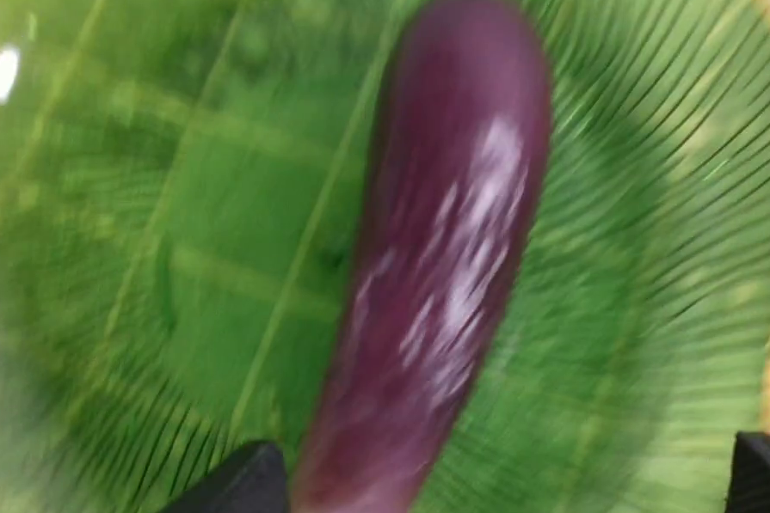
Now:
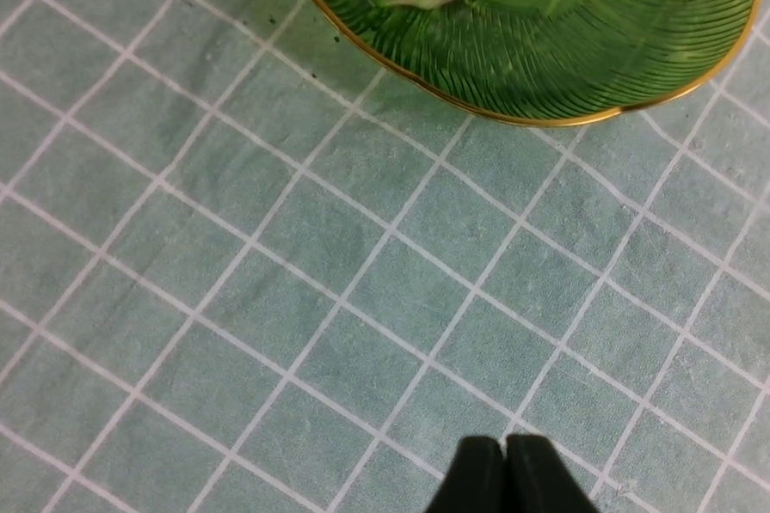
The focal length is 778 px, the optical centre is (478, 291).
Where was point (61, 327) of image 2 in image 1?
out of view
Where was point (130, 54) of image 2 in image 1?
out of view
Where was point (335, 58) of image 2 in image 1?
out of view
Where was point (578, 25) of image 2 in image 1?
[479, 415]
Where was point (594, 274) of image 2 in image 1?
out of view
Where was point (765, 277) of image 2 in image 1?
out of view
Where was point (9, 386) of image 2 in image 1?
out of view
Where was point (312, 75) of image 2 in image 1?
out of view
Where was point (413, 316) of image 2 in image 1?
out of view
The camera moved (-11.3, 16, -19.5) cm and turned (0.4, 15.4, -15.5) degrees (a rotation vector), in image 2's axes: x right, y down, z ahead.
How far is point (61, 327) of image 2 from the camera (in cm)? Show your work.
Match in image 1: out of view, so can't triangulate
Estimated depth ≈ 33.6 cm
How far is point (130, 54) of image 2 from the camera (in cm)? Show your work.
Match in image 1: out of view, so can't triangulate
Estimated depth ≈ 36.0 cm
